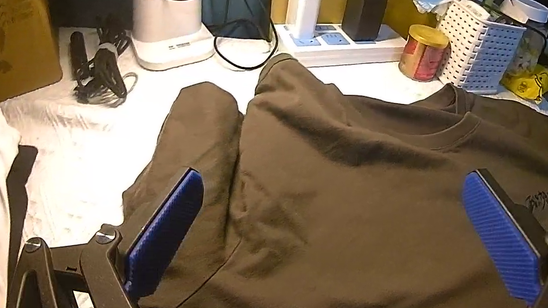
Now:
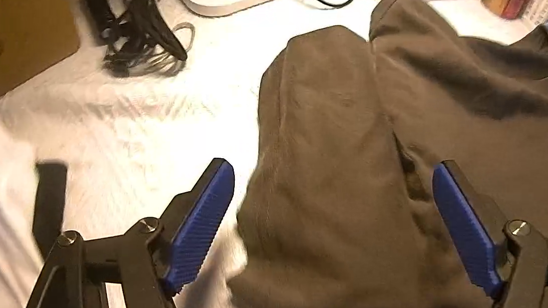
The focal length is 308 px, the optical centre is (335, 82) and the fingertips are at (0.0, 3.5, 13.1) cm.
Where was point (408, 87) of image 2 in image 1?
[261, 132]
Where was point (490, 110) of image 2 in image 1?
[347, 157]
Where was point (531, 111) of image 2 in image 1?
[397, 161]
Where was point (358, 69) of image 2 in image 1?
[212, 113]
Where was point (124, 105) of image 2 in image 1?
[79, 120]
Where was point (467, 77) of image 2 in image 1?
[317, 126]
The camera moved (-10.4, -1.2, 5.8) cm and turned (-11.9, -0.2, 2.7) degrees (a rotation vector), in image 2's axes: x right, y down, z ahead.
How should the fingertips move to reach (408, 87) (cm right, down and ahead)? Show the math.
Match in image 1: (261, 132)
Lens distortion: small
Without the rotation = (261, 132) rotated by (11.9, 0.2, -2.7) degrees = (264, 71)
Parallax in x = 264 - 408 = -144 px
Pixels from centre = 264 - 335 = -71 px
Depth = (focal length * move right - pixels from centre * move ahead) / parallax = (308 * (-10.4) - (-71) * 5.8) / (-144) = (-3203.2 - (-411.8)) / (-144) = -2791.4 / (-144) = 19.4 cm
Right of the camera = (x - centre x) * depth / focal length = (408 - 335) * 19.4 / 308 = 4.6 cm
Down from the camera = (y - centre y) * depth / focal length = (87 - 82) * 19.4 / 308 = 0.3 cm
From the fingertips = (right, down, depth) - fingertips = (4.6, 0.3, 19.4) - (0.0, 3.5, 13.1) = (4.6, -3.2, 6.3) cm
Between the fingers? no
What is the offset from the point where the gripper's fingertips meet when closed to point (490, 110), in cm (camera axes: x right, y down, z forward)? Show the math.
Match in image 1: (347, 157)
Lens distortion: too large to triangulate
Depth by eye ≈ 21.0 cm
Right of the camera ≈ 11.6 cm
Down from the camera ≈ 2.1 cm
From the fingertips = (right, down, depth) - fingertips = (11.6, 2.1, 21.0) - (0.0, 3.5, 13.1) = (11.6, -1.4, 7.9) cm
Between the fingers? no
